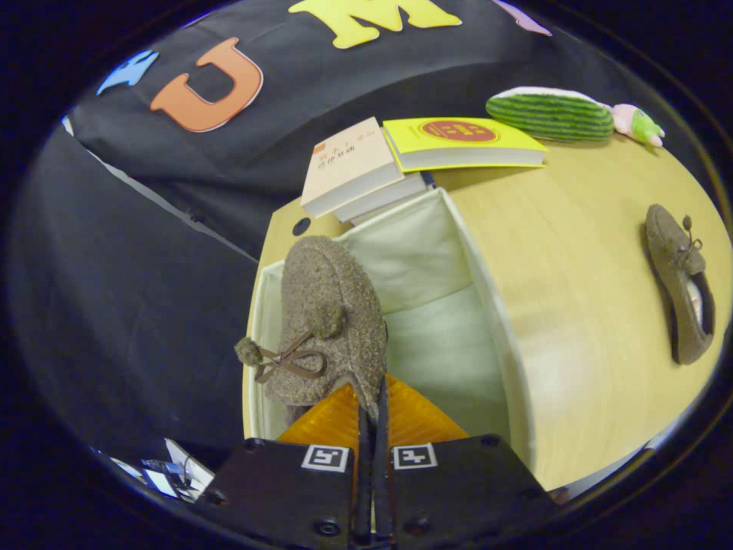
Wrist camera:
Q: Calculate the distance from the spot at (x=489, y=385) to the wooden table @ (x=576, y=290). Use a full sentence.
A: Between the spot at (x=489, y=385) and the wooden table @ (x=576, y=290), the distance is 171 mm.
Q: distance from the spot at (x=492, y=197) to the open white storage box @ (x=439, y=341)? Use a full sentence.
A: The 3D distance between the spot at (x=492, y=197) and the open white storage box @ (x=439, y=341) comes to 274 mm.
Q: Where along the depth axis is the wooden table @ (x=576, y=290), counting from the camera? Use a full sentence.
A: From where the picture was taken, the wooden table @ (x=576, y=290) is about 229 mm away.
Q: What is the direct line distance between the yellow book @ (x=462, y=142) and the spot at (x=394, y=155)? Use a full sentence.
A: The straight-line distance between the yellow book @ (x=462, y=142) and the spot at (x=394, y=155) is 112 mm.
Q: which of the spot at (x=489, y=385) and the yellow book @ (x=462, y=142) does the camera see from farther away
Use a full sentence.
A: Of the spot at (x=489, y=385) and the yellow book @ (x=462, y=142), the more remote from the camera is the yellow book @ (x=462, y=142).
